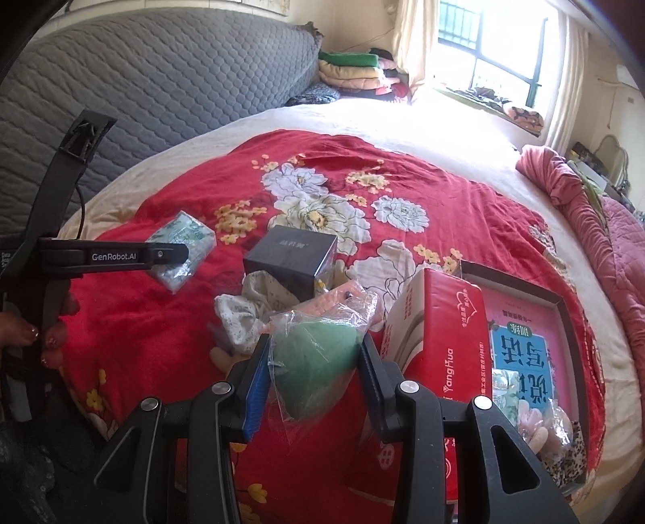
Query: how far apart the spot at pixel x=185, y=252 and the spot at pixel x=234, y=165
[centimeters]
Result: Straight line: 36.2 cm.
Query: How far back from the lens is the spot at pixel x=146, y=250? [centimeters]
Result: Somewhere near 13.9 cm.
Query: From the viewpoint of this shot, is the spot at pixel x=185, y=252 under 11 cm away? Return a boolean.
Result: false
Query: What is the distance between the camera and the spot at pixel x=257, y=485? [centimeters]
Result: 14.5 cm from the camera.
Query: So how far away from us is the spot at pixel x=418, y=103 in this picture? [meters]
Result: 1.889 m, roughly.
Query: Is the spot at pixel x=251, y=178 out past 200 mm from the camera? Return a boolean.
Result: true
